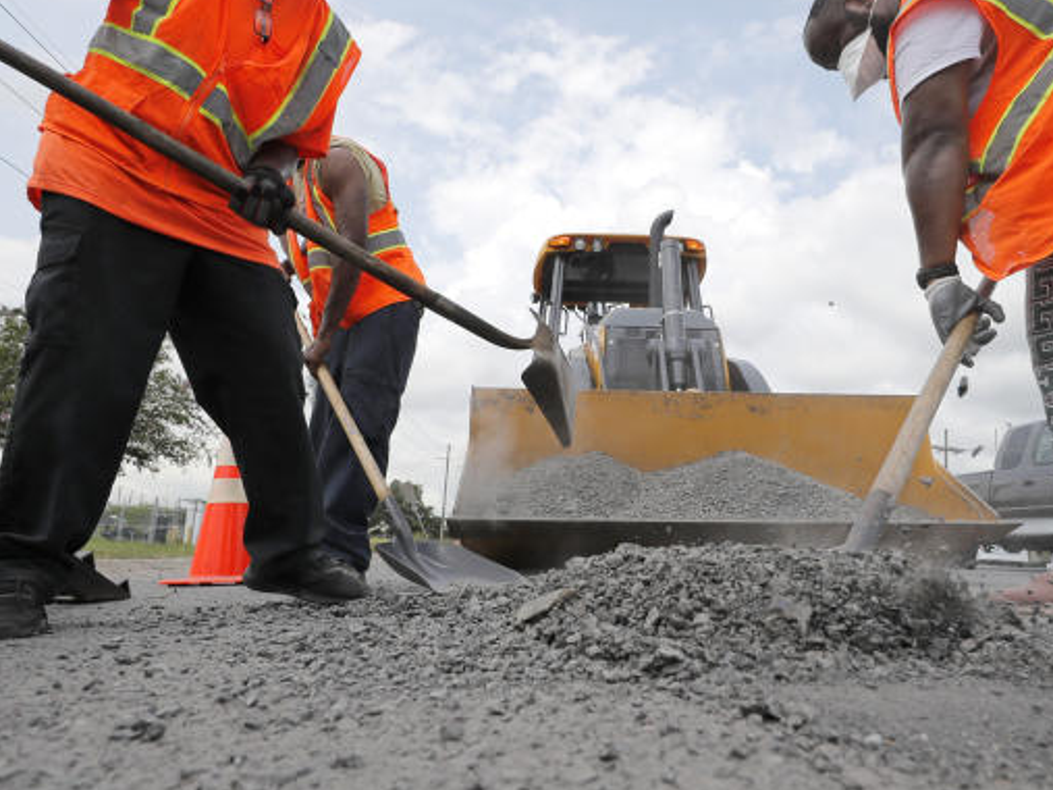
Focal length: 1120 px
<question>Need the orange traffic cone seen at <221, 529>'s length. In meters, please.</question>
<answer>0.59 meters</answer>
